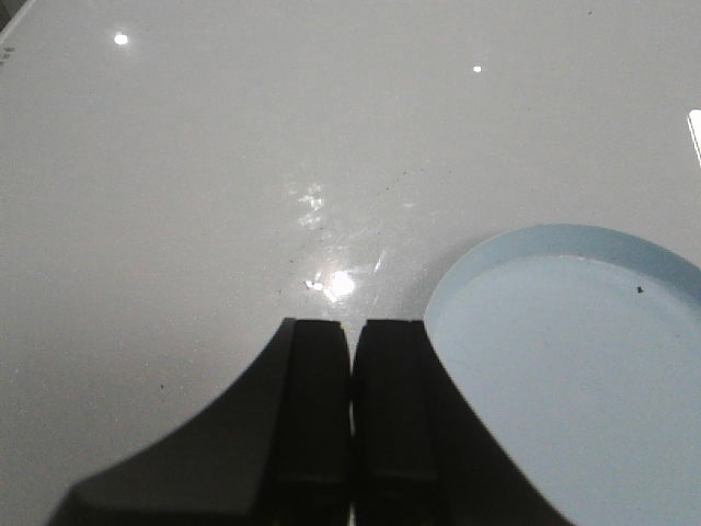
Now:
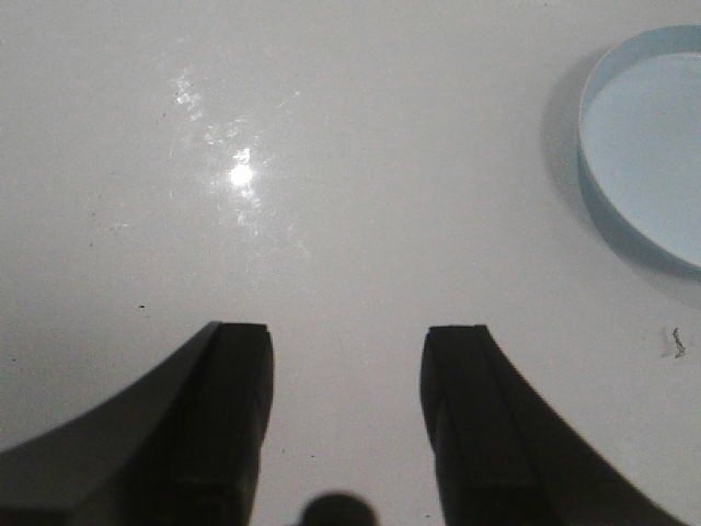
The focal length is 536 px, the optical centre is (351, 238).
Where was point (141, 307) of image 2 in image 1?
hidden
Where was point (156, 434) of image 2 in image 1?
on the gripper
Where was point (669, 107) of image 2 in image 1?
out of view
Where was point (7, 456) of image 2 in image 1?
on the gripper
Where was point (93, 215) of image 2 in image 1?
[289, 260]
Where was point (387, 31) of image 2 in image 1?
[639, 173]
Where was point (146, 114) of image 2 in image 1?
[368, 181]
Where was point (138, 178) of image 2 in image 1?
[344, 238]
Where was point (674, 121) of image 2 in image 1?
out of view
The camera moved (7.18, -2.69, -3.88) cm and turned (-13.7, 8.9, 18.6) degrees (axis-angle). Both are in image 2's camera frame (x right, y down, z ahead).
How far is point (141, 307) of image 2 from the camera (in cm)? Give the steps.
In image 1: hidden, so can't triangulate
Depth ≈ 31.8 cm
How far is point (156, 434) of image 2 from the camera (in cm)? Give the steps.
In image 1: it moves with the camera, so can't triangulate
Depth ≈ 7.6 cm
